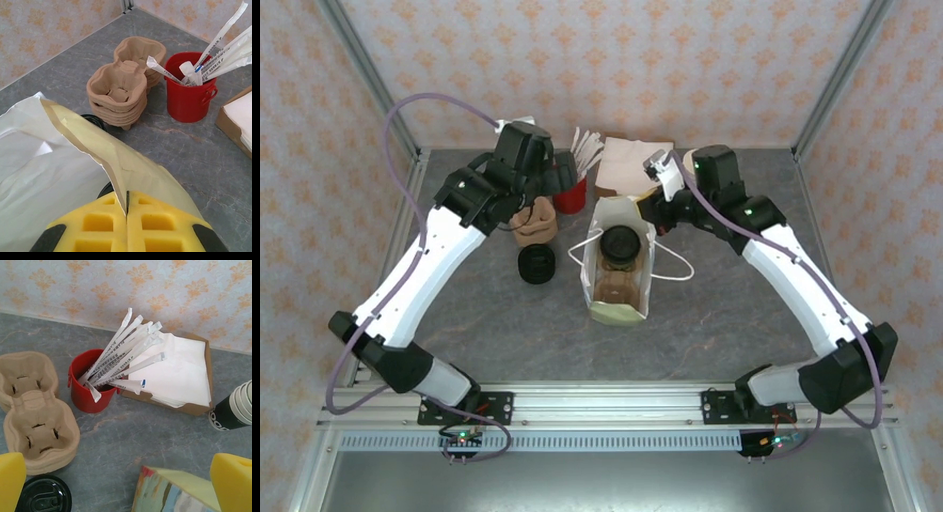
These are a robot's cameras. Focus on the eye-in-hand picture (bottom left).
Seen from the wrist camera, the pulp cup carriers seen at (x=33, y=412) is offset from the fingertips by 14 cm left.
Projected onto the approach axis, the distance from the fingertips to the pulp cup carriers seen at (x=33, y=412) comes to 21 cm.
